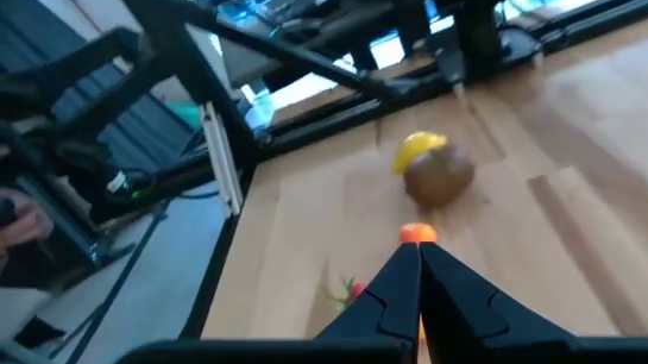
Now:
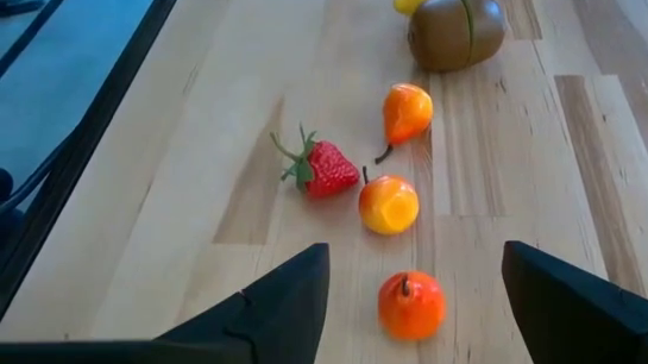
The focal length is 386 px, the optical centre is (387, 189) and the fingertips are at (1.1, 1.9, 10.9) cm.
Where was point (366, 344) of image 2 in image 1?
out of view
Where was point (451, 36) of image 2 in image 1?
[435, 179]
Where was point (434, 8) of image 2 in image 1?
[418, 165]
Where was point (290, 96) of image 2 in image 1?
[333, 256]
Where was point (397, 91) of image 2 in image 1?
[406, 227]
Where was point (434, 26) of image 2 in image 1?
[421, 177]
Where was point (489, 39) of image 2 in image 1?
[464, 173]
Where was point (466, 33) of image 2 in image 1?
[445, 175]
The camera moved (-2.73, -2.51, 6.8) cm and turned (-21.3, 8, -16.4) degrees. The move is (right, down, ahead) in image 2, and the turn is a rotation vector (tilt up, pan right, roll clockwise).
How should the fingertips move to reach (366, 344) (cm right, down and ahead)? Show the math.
Same point in image 1: out of view, so can't triangulate
Depth ≈ 18.5 cm
Right of the camera = (x - centre x) × depth / focal length = (366 - 387) × 18.5 / 386 = -1.0 cm
Down from the camera = (y - centre y) × depth / focal length = (344 - 189) × 18.5 / 386 = 7.4 cm
From the fingertips = (right, down, depth) - fingertips = (-1.0, 7.4, 18.5) - (1.1, 1.9, 10.9) = (-2.1, 5.5, 7.6) cm
Would the fingertips close on that exact spot? no
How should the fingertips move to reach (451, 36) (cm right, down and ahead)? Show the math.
Same point in image 1: (435, 179)
Lens distortion: small
Corrected for the turn = (435, 179) rotated by (21.3, -8, 16.4) degrees = (405, 37)
Shift in x = 405 - 451 = -46 px
Pixels from centre = 405 - 387 = 18 px
Depth = (focal length × move right - pixels from centre × move ahead) / shift = (386 × (-2.73) - 18 × 6.8) / (-46) = (-1053.78 - 122.4) / (-46) = -1176.18 / (-46) = 25.6 cm
Right of the camera = (x - centre x) × depth / focal length = (451 - 387) × 25.6 / 386 = 4.2 cm
Down from the camera = (y - centre y) × depth / focal length = (36 - 189) × 25.6 / 386 = -10.1 cm
From the fingertips = (right, down, depth) - fingertips = (4.2, -10.1, 25.6) - (1.1, 1.9, 10.9) = (3.1, -12.0, 14.7) cm
Would the fingertips close on that exact spot? no
